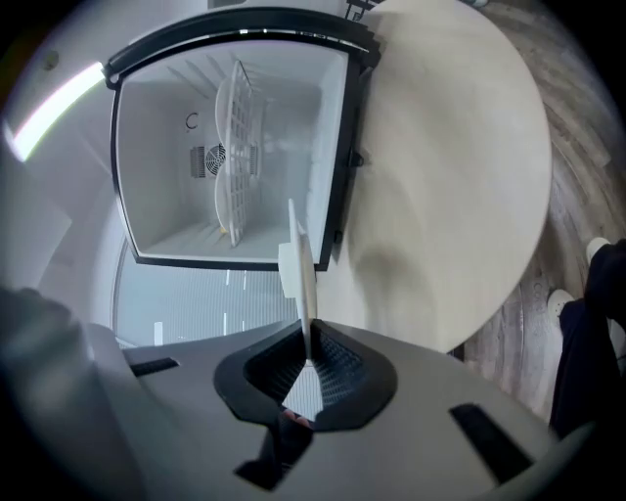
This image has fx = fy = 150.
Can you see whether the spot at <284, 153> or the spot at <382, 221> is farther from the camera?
The spot at <284, 153>
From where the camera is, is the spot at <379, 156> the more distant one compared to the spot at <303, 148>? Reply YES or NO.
NO
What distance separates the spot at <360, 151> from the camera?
22.0 cm
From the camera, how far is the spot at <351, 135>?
19.5 cm
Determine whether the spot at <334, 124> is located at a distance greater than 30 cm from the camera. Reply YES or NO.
NO
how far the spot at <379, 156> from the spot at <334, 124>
8.9 cm
